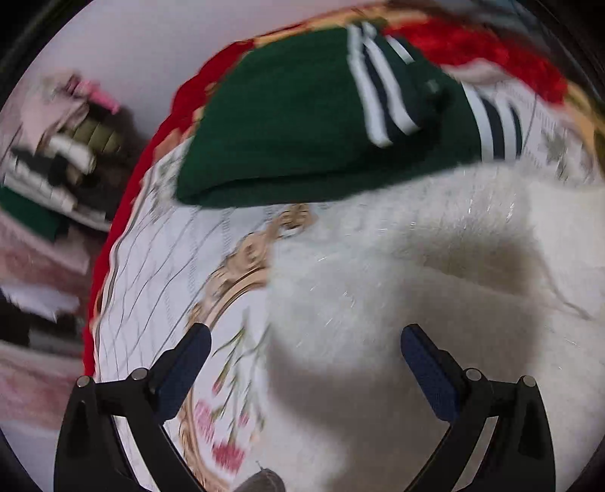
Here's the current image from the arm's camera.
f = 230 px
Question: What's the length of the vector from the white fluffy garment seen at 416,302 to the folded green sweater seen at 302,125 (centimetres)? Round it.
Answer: Straight-line distance, the white fluffy garment seen at 416,302 to the folded green sweater seen at 302,125: 17 centimetres.

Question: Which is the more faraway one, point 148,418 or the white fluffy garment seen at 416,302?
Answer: Comparing how far point 148,418 and the white fluffy garment seen at 416,302 are from the camera, the farther is the white fluffy garment seen at 416,302.

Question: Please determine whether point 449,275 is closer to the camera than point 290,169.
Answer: yes

